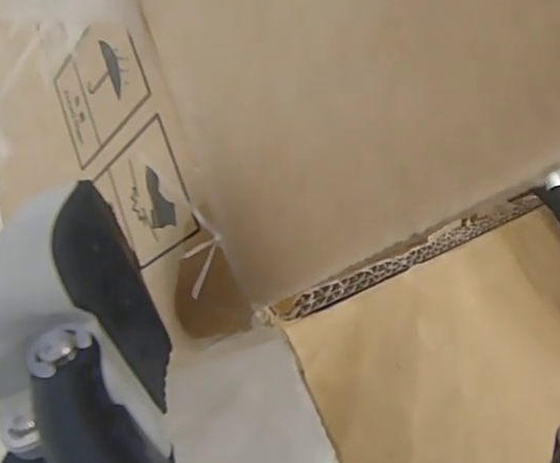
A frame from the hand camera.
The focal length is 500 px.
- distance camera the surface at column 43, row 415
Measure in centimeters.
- I'd say 8.1 cm.
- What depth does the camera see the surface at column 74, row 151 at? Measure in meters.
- About 0.169 m.
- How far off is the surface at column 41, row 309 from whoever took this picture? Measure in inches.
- Roughly 3.6 in from the viewpoint.
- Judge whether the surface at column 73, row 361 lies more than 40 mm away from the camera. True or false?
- true
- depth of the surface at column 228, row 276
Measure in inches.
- 4.8 in.
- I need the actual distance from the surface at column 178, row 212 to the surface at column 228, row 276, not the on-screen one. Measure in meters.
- Roughly 0.023 m.
